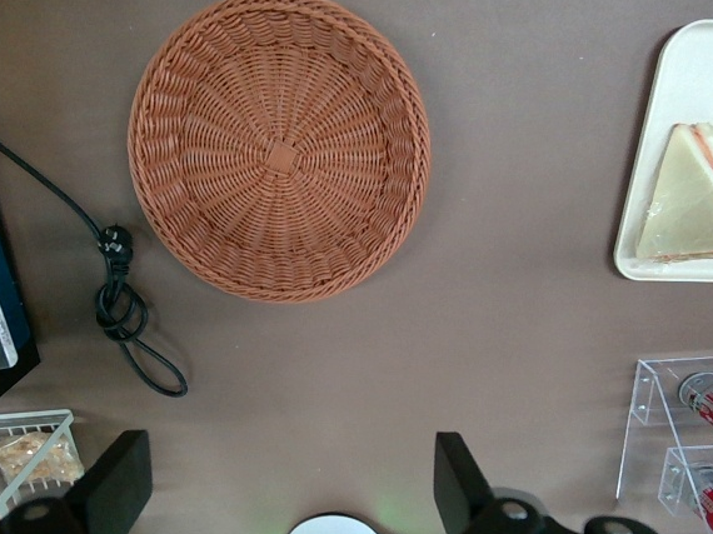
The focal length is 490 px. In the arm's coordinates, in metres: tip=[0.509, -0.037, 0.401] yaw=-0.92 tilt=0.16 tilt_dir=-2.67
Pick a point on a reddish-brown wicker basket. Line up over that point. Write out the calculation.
Reddish-brown wicker basket: at (280, 130)
Where the gripper would land: (329, 220)
Gap right in the image ≈ -0.049 m
Gap up in the image ≈ 0.094 m
Image right, in the arm's axes = (cos(yaw), sin(yaw)) = (cos(-0.92), sin(-0.92)) = (0.606, -0.796)
Image up, in the arm's axes = (-sin(yaw), cos(yaw)) = (0.796, 0.606)
Move = gap right × image right + gap up × image up = -0.049 × (0.606, -0.796) + 0.094 × (0.796, 0.606) = (0.045, 0.096) m
Goal = tip + move = (0.509, -0.037) + (0.045, 0.096) = (0.554, 0.059) m
Distance to move = √(0.045² + 0.096²) = 0.106 m
Lined up already (within 0.02 m)? 0.106 ≥ 0.02, so no
